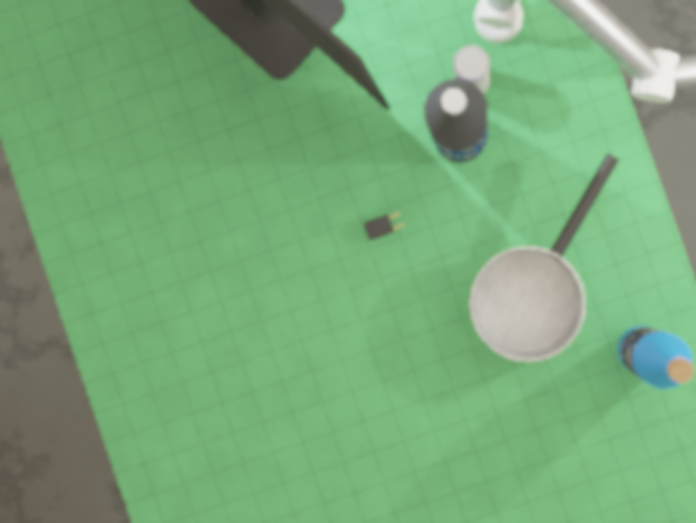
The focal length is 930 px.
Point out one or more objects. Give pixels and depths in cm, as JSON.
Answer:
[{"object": "pot", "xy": [537, 290], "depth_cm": 144.6}, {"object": "bottle", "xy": [654, 357], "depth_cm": 120.6}]

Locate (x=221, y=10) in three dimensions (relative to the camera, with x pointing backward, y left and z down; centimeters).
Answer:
(-151.7, 20.1, -40.3)

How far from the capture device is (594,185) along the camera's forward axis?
1.324 metres

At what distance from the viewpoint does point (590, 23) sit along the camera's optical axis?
118.5cm

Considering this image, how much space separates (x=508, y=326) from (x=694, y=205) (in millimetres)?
861

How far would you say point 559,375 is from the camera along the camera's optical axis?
144.4 cm

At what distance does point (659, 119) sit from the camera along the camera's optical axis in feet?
6.855

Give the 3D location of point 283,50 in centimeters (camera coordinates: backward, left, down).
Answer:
(-150.2, 10.1, -33.8)

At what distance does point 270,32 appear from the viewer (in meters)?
1.505

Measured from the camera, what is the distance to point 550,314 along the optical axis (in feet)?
4.732

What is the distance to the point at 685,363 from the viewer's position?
1.126 m

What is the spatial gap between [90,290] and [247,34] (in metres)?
0.485

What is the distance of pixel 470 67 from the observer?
4.378ft
